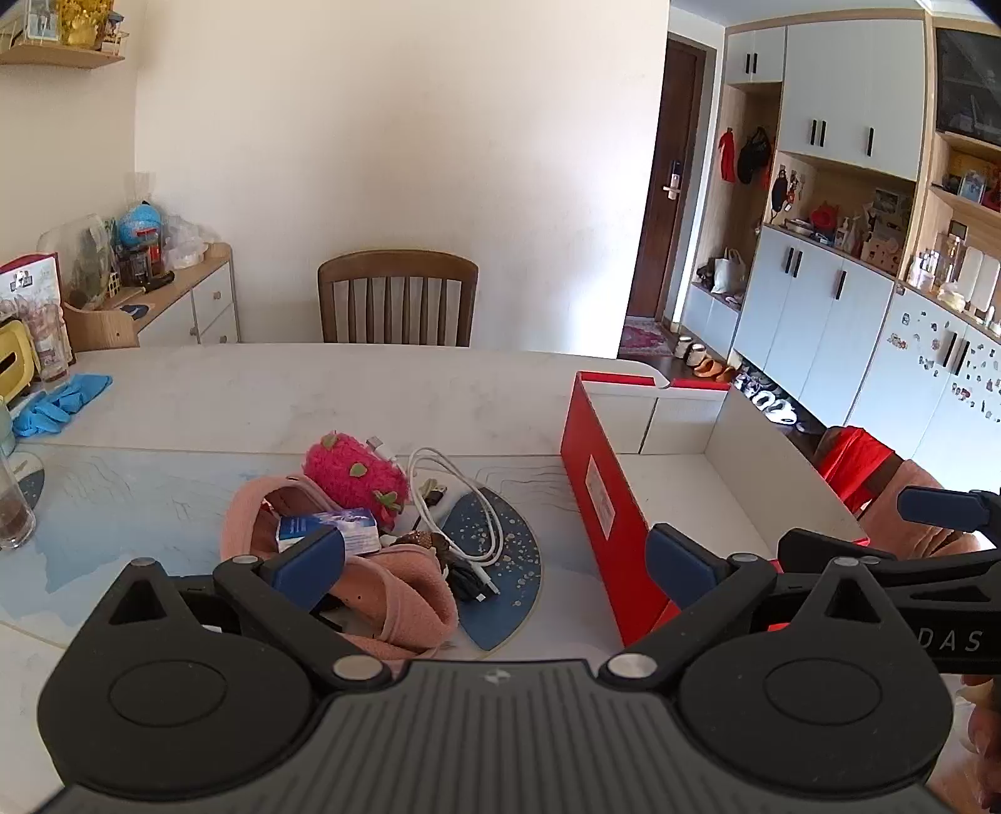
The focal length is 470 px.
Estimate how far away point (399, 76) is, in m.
1.025
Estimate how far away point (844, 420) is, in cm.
175.8
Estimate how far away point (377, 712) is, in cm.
5.0
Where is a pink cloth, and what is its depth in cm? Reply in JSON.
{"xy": [398, 589], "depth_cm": 27.8}
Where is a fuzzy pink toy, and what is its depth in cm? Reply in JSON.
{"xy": [356, 479], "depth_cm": 36.3}
